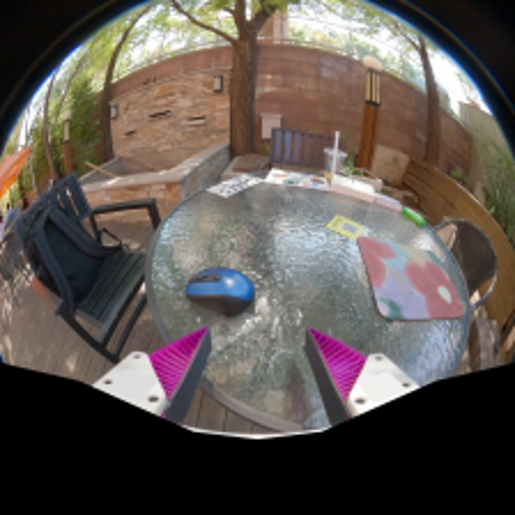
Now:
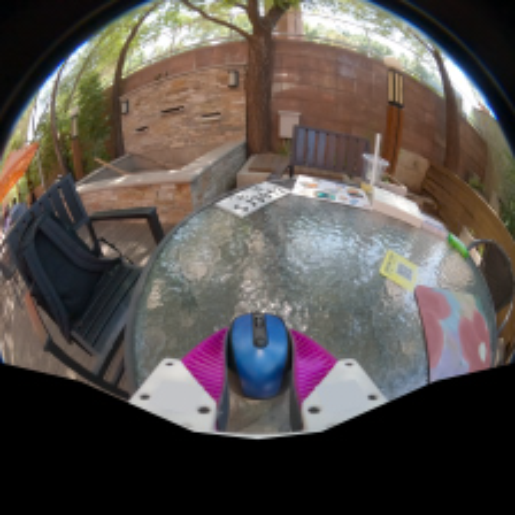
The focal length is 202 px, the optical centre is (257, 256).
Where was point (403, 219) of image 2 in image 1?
[356, 196]
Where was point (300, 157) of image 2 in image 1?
[277, 156]
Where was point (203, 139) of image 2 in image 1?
[189, 142]
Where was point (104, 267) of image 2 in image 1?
[107, 253]
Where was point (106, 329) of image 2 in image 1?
[110, 304]
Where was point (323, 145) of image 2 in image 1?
[298, 145]
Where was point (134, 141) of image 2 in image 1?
[122, 145]
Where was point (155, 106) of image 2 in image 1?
[143, 111]
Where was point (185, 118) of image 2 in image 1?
[171, 122]
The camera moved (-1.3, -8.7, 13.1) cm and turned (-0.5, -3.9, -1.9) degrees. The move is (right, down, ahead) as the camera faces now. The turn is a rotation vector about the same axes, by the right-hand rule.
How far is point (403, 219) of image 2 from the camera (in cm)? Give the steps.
Match in image 1: (356, 196)
Lens distortion: too large to triangulate
Depth by eye ≈ 40.6 cm
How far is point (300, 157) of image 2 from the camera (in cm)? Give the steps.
Match in image 1: (277, 156)
Lens distortion: too large to triangulate
Depth by eye ≈ 107.3 cm
